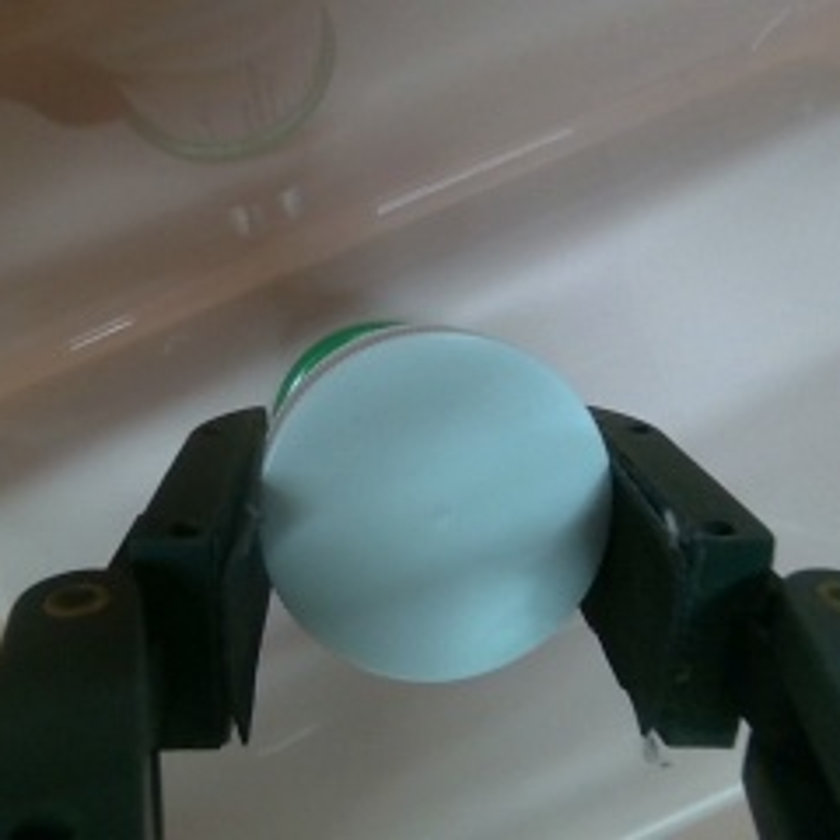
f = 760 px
Confirm or deny: the small round container @ column 435, row 460 is wider than 2 cm. (yes/no) Answer: Yes
How far does the camera sit from the small round container @ column 435, row 460? Answer: Roughly 8.2 cm
